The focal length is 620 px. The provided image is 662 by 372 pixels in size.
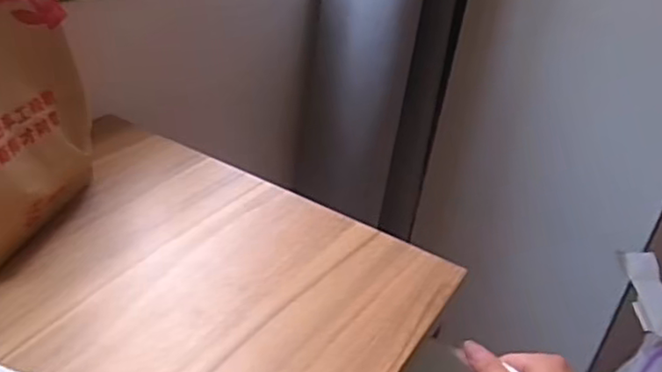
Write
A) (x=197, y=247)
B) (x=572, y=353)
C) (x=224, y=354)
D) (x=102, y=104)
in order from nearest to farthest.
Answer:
(x=224, y=354), (x=197, y=247), (x=102, y=104), (x=572, y=353)

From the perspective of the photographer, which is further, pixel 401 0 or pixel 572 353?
pixel 572 353

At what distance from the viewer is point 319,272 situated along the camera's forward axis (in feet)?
1.867

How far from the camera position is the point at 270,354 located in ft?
1.561

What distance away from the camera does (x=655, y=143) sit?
1108 mm

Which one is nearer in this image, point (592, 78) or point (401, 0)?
point (401, 0)

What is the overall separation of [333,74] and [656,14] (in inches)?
20.87

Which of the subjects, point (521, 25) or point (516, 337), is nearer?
point (521, 25)

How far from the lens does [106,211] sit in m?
0.602

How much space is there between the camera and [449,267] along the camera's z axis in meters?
0.605

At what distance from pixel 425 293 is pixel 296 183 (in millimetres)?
610

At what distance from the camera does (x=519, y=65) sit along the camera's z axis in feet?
3.914

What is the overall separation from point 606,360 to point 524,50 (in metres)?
0.612

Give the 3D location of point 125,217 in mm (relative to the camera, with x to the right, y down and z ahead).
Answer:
(-203, 30, 600)

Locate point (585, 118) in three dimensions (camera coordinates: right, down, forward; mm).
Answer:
(460, -124, 1169)

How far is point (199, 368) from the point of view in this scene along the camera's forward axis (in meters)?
0.454

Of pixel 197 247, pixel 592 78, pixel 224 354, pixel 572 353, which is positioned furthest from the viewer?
pixel 572 353

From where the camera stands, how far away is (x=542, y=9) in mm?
1132

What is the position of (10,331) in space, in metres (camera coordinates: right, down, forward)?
(-0.239, 0.108, 0.452)

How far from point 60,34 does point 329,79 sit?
60.7 centimetres

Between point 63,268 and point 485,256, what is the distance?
0.975 meters

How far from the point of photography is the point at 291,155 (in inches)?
44.90

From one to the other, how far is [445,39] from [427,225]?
39.0 cm
